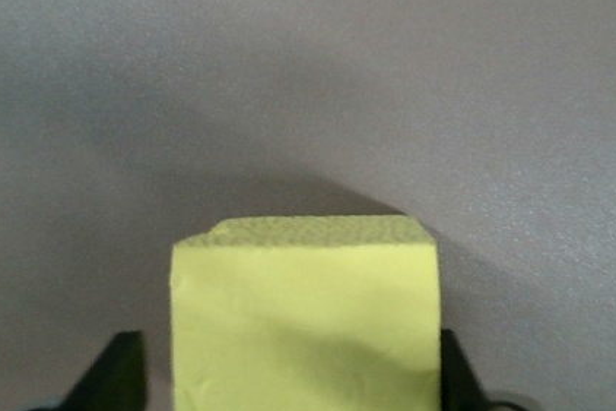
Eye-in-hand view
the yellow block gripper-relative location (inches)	0.3 to the right / 1.0 up / 1.5 back
